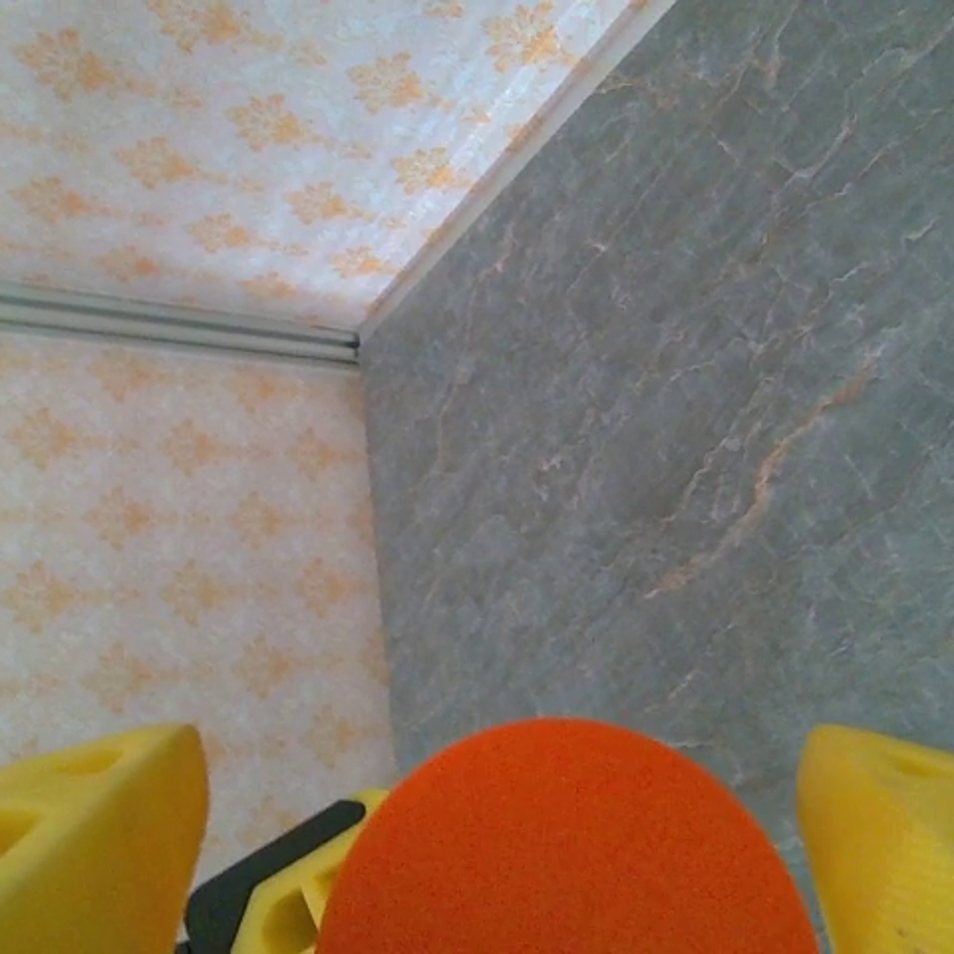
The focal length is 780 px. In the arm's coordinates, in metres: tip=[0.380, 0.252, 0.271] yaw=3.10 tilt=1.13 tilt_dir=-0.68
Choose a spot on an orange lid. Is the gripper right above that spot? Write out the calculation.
Orange lid: pixel (557, 835)
Going straight down, the gripper lands at: (504, 762)
Offset right in the picture ≈ 0.008 m
Offset up in the picture ≈ -0.007 m
Picture right, in the arm's axes = (cos(yaw), sin(yaw)) = (cos(3.10), sin(3.10)) = (-0.999, 0.042)
Picture up, in the arm's axes = (-sin(yaw), cos(yaw)) = (-0.042, -0.999)
Move = offset right × picture right + offset up × picture up = 0.008 × (-0.999, 0.042) + (-0.007) × (-0.042, -0.999) = (-0.008, 0.007) m
New position = tip + move = (0.380, 0.252) + (-0.008, 0.007) = (0.372, 0.259) m
Length of the move = √((-0.008)² + 0.007²) = 0.011 m
Lined up (within 0.02 m)? 0.011 < 0.02, so yes
